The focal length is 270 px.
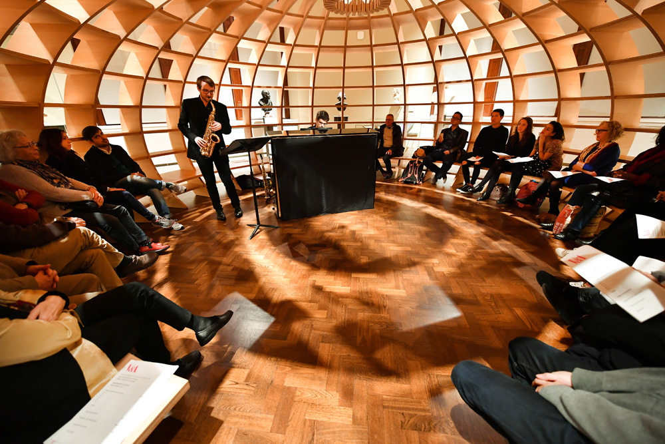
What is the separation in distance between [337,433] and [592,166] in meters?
4.00

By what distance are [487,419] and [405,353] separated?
0.67m

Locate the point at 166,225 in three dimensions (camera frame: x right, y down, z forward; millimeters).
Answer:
(-2012, 40, 3277)

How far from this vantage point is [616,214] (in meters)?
3.12

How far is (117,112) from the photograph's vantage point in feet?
22.8

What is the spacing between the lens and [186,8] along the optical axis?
3.71m

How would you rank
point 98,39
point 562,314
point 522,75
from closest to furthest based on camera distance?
1. point 562,314
2. point 98,39
3. point 522,75

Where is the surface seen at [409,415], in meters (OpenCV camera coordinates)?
(0.38, 0.96, 1.34)

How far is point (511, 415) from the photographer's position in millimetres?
932

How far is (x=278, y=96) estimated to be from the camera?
6152mm

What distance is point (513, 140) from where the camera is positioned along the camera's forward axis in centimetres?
434

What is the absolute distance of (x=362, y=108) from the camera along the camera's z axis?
8.79 metres

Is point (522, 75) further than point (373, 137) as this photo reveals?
Yes

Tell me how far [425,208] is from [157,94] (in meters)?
7.72

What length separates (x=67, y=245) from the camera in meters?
1.86

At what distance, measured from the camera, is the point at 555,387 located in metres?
0.95

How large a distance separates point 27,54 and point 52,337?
11.5 feet

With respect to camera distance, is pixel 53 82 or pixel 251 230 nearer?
pixel 251 230

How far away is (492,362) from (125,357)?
1920 mm

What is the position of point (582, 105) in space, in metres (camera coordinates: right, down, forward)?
(5.86, -2.72, 6.32)

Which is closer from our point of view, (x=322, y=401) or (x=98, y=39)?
(x=322, y=401)

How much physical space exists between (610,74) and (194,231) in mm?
5632

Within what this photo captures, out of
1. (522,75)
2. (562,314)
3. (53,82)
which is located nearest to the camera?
(562,314)
